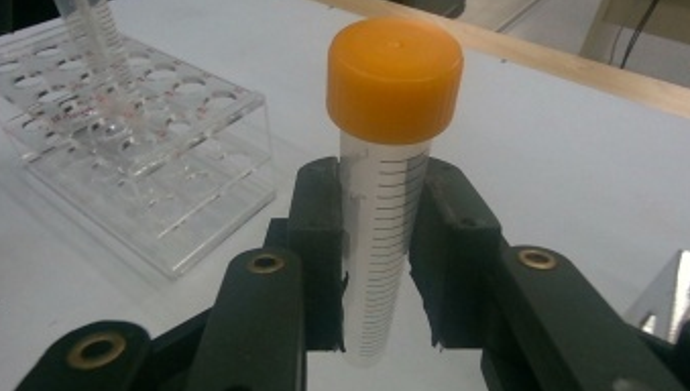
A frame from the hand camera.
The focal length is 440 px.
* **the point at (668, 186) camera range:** 29.2 cm.
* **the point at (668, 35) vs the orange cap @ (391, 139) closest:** The orange cap @ (391, 139).
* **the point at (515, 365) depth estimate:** 7.1 cm.
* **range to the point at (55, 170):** 28.7 cm.
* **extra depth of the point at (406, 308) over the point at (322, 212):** 14.7 cm.
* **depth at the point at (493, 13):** 224.2 cm.
